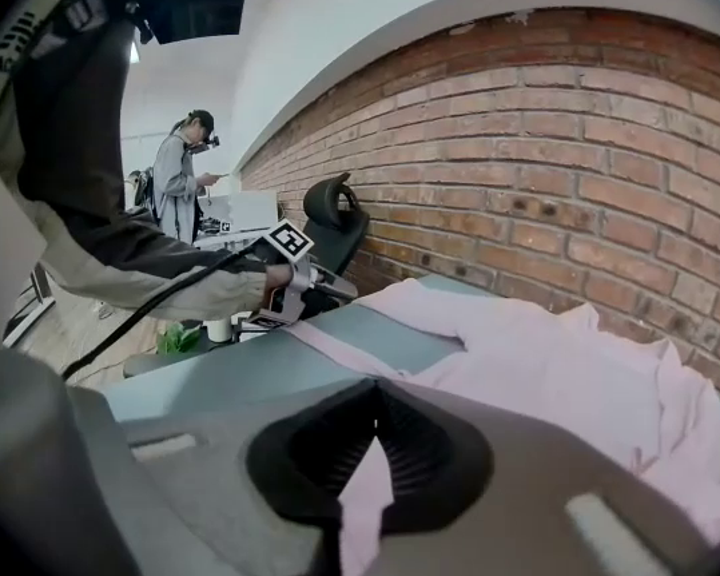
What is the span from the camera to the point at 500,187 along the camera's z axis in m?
0.343

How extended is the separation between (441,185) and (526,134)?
0.762ft

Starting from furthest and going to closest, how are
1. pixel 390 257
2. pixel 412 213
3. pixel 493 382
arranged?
pixel 390 257, pixel 412 213, pixel 493 382

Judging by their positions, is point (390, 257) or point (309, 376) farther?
point (390, 257)

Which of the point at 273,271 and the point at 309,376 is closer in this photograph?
the point at 309,376

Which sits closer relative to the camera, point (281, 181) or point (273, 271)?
point (273, 271)

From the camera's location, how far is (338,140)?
0.724 metres

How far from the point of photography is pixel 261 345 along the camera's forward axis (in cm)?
26.4

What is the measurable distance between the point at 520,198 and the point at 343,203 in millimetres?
578

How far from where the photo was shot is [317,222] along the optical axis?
0.730 m

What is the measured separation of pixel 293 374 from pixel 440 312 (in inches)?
10.27

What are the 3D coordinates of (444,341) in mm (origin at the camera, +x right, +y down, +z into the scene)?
(120, 78, 270)

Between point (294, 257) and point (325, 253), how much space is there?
0.985 feet

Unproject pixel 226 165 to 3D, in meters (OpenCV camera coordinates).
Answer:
(-2.000, -1.768, 2.407)

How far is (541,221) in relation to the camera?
0.296m

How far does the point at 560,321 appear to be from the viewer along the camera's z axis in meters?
0.273

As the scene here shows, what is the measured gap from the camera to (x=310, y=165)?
0.943 meters

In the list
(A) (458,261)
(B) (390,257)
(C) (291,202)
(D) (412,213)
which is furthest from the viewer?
(C) (291,202)

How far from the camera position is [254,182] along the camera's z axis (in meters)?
1.997

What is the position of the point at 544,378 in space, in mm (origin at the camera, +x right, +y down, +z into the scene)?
(217, 113, 173)

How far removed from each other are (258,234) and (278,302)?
1.123 metres

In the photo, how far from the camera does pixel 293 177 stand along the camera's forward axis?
44.99 inches

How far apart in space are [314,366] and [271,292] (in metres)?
0.122
